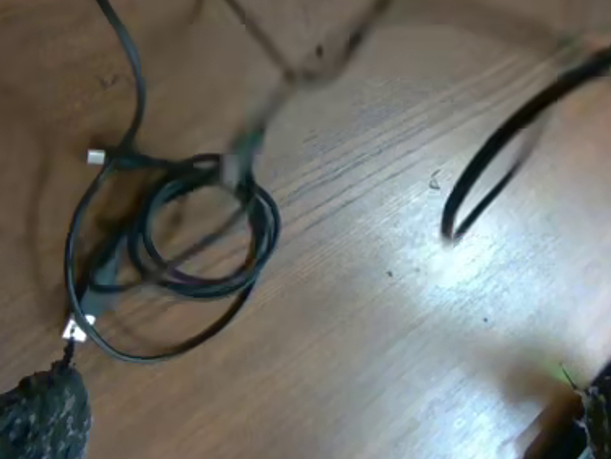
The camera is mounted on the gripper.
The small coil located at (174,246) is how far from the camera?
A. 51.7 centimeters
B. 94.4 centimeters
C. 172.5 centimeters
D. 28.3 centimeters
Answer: D. 28.3 centimeters
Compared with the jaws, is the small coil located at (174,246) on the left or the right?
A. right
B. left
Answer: B. left
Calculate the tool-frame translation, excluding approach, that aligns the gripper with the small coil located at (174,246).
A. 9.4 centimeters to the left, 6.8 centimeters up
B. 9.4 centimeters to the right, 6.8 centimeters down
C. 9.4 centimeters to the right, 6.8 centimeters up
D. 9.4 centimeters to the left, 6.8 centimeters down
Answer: D. 9.4 centimeters to the left, 6.8 centimeters down
